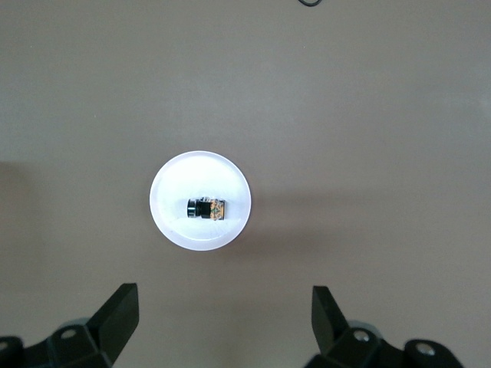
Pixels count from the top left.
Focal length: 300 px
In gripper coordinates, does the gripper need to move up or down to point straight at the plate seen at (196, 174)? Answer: Up.
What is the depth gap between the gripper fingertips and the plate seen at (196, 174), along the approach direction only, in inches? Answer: 15.3 inches.
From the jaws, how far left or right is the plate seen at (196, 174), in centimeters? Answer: 7.8 centimeters left.
